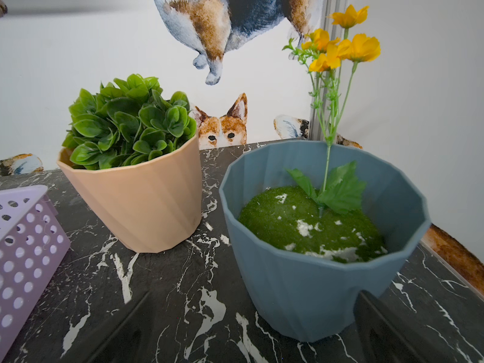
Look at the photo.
Give the along-axis distance from the fingertip plane to the lilac basket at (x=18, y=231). (in meters) 0.09
Relative to the TCP, is the lilac basket off to the right? Write 1 for yes and 0 for no. 0
